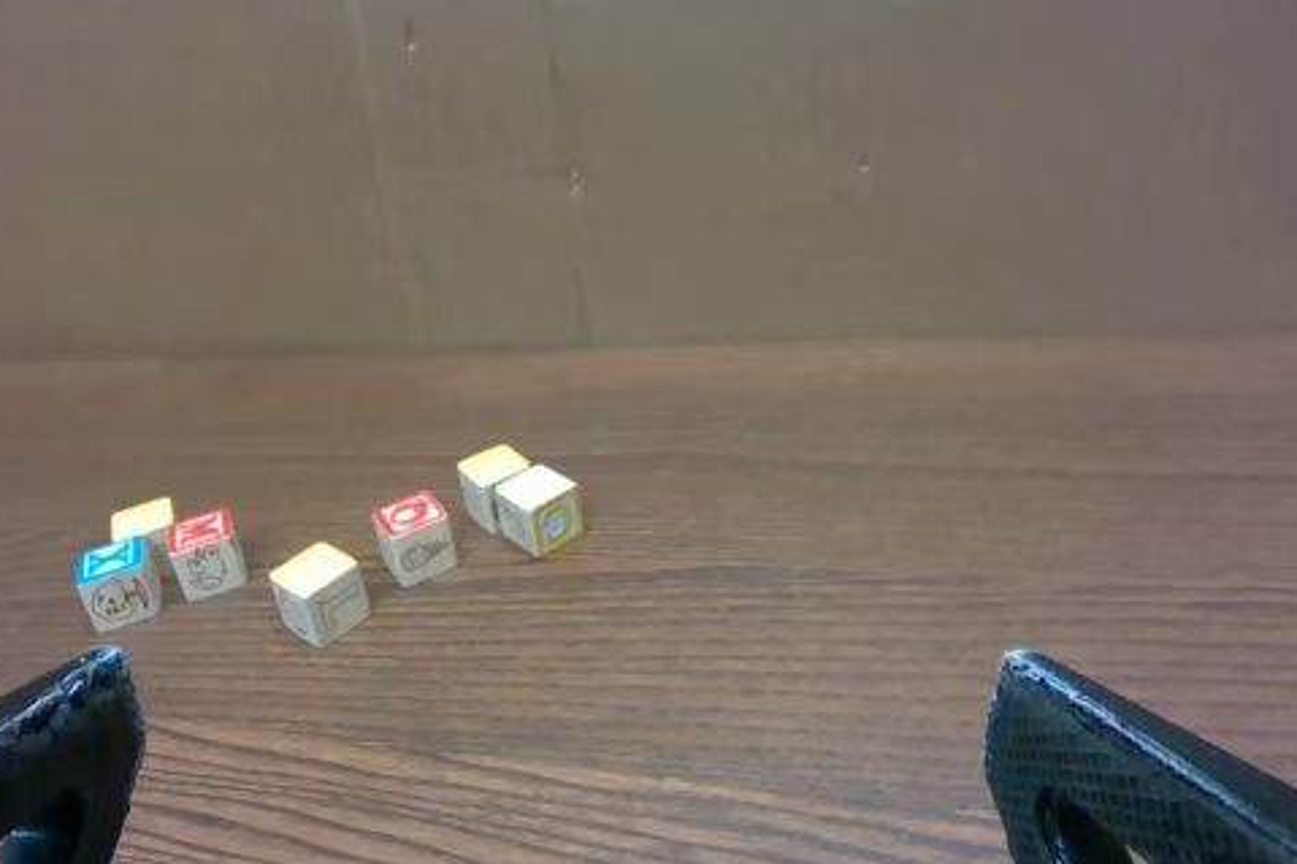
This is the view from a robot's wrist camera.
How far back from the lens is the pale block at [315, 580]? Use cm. 39
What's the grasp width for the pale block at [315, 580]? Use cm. 4
